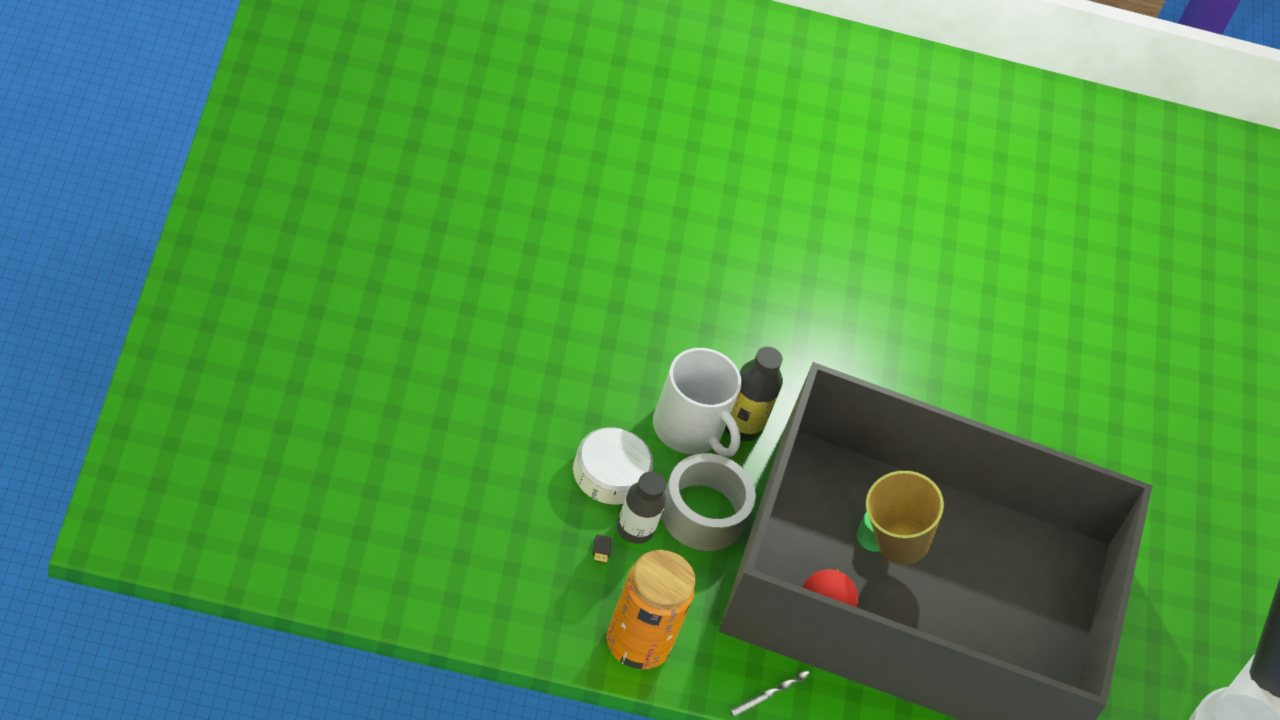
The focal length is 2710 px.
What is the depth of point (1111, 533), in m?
3.065
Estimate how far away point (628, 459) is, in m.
2.977
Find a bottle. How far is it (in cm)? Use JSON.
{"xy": [757, 393], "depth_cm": 299.7}
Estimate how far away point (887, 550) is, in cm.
293.7
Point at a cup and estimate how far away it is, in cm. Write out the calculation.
Pixel: (904, 515)
Edge pixels: (894, 472), (921, 558)
Apparent span = √((921 - 894)² + (558 - 472)²) = 90 px
Actual span ≈ 9.7 cm
Depth = focal length · actual span / apparent span = 2710 · 9.7 / 90 = 292.1 cm
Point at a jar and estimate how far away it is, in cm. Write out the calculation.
Pixel: (651, 609)
Edge pixels: (620, 597), (682, 622)
Apparent span = √((682 - 620)² + (622 - 597)²) = 67 px
Actual span ≈ 6.9 cm
Depth = focal length · actual span / apparent span = 2710 · 6.9 / 67 = 279.1 cm
